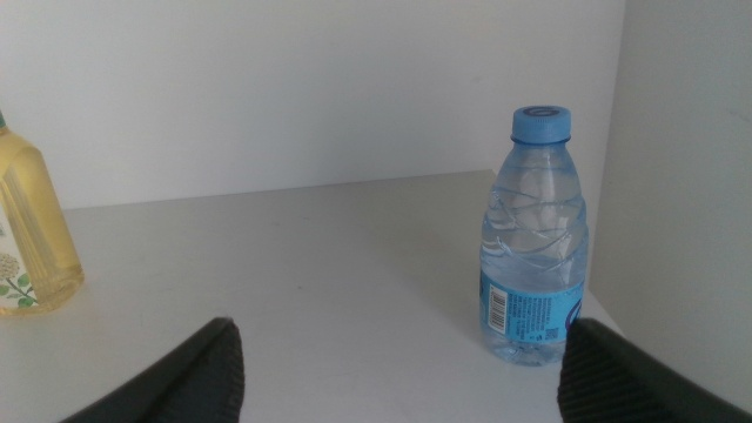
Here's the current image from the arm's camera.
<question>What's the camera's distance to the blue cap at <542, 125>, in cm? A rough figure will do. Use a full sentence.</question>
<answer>The camera is separated from the blue cap at <542, 125> by 30 centimetres.</answer>
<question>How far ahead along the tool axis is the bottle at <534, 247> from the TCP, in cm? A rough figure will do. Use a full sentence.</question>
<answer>Only counting the approach direction, the bottle at <534, 247> is forward of the fingertip plane by 19 centimetres.</answer>
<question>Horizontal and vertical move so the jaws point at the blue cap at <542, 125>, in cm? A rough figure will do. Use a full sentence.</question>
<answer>Aligning the claw with the blue cap at <542, 125> in the gripper frame takes 9 centimetres right and 1 centimetre up.</answer>
